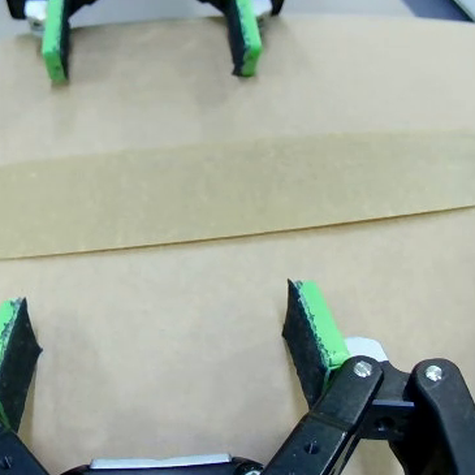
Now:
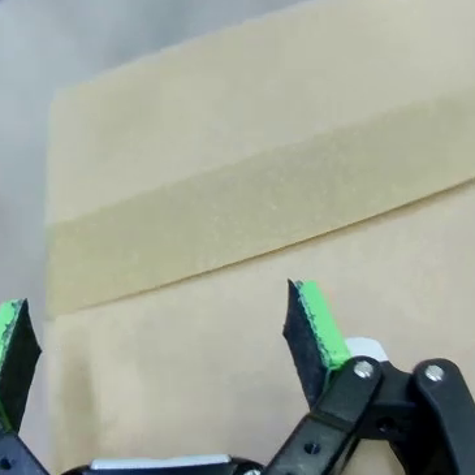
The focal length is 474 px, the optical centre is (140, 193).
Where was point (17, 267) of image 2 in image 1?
out of view
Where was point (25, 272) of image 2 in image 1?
out of view
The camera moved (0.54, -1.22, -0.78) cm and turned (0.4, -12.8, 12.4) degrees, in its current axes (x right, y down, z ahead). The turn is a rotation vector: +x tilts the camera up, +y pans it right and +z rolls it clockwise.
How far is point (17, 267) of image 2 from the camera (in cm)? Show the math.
In image 1: out of view, so can't triangulate
Depth ≈ 36.2 cm
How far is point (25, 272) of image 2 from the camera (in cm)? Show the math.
In image 1: out of view, so can't triangulate
Depth ≈ 35.6 cm
